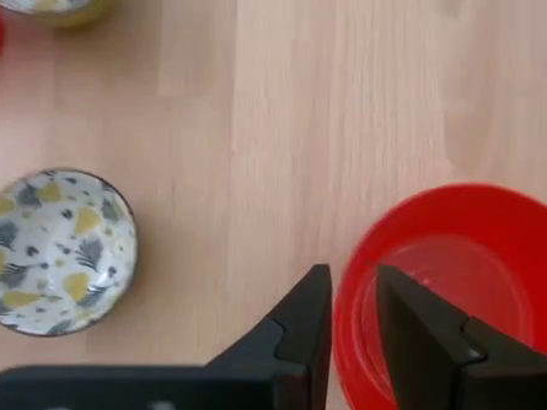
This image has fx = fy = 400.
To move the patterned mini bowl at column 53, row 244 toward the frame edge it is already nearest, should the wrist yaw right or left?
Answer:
Right
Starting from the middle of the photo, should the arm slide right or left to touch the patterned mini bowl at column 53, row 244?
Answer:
Left
